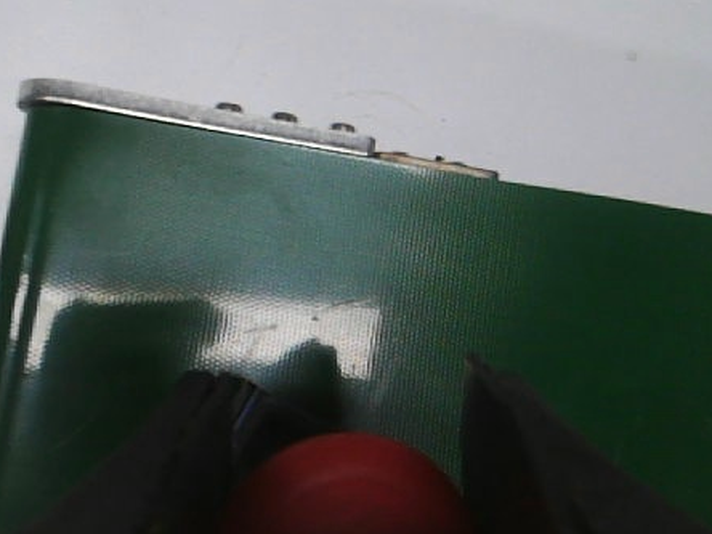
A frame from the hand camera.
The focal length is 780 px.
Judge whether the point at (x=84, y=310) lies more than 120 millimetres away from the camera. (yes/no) yes
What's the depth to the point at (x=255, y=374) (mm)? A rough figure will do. 176
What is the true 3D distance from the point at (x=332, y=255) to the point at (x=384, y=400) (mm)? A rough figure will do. 35
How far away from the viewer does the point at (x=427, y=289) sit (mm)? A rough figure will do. 187
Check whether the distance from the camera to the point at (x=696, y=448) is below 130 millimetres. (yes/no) no
